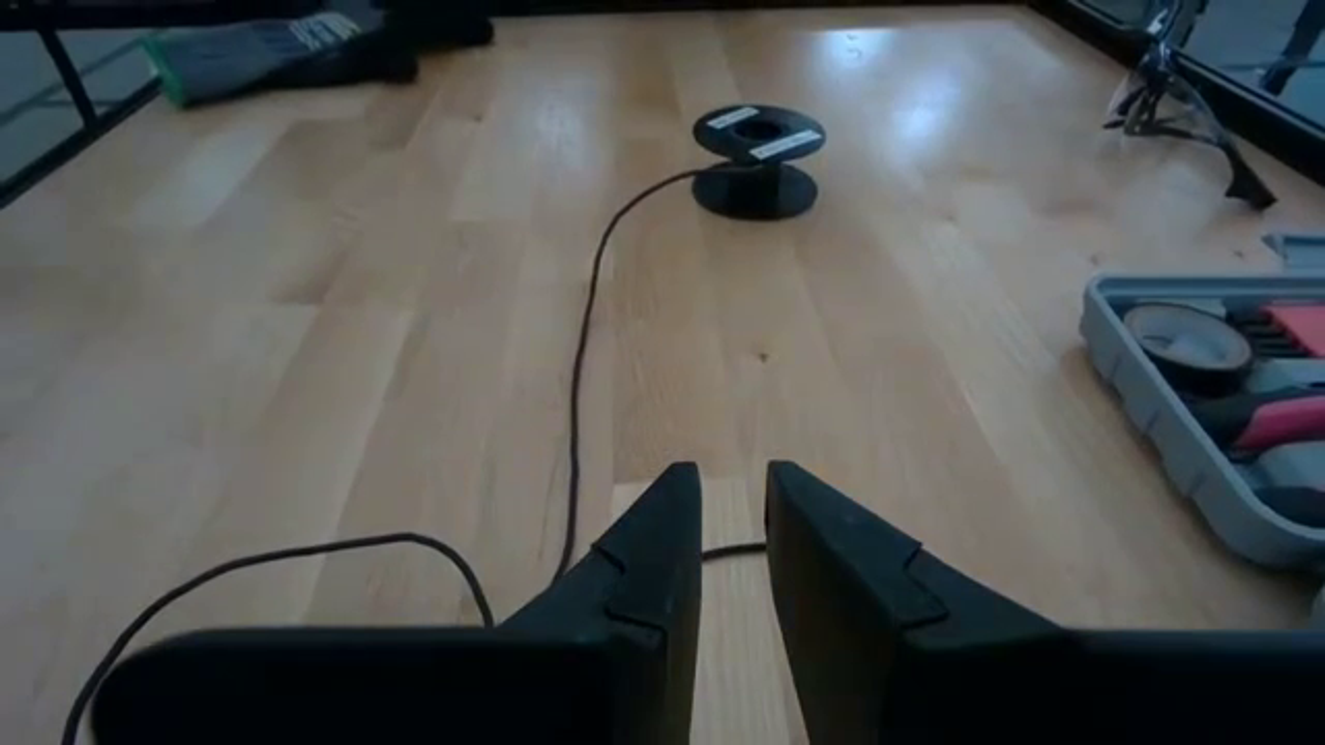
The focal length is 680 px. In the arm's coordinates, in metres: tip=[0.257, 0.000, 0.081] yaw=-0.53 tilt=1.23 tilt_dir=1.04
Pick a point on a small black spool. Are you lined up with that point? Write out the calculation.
Small black spool: at (760, 135)
Where the gripper would land if it went straight down: (712, 722)
Offset right in the image ≈ 0.037 m
Offset up in the image ≈ 0.275 m
Image right, in the arm's axes = (cos(yaw), sin(yaw)) = (cos(-0.53), sin(-0.53)) = (0.863, -0.506)
Image up, in the arm's axes = (-sin(yaw), cos(yaw)) = (0.506, 0.863)
Move = offset right × image right + offset up × image up = 0.037 × (0.863, -0.506) + 0.275 × (0.506, 0.863) = (0.171, 0.219) m
Goal = tip + move = (0.257, 0.000) + (0.171, 0.219) = (0.428, 0.219) m
Distance to move = √(0.171² + 0.219²) = 0.278 m
Lined up (within 0.02 m)? 0.278 ≥ 0.02, so no
